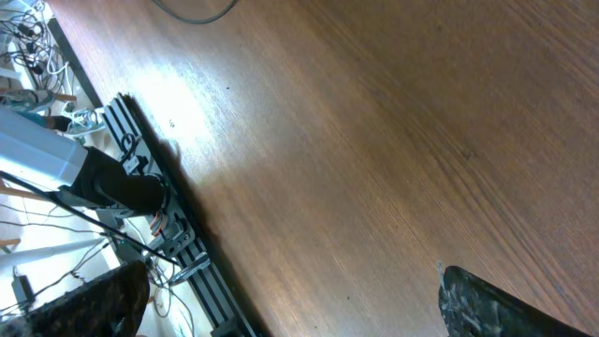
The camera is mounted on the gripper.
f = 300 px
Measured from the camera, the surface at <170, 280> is forty-six centimetres away.
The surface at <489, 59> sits thirty-five centimetres from the camera.
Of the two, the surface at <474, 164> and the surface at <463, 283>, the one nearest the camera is the surface at <463, 283>.
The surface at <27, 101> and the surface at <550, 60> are two hundred centimetres apart.
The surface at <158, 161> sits forty-nine centimetres from the camera.
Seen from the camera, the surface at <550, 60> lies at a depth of thirty-three centimetres.
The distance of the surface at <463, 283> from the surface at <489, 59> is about thirty-six centimetres.
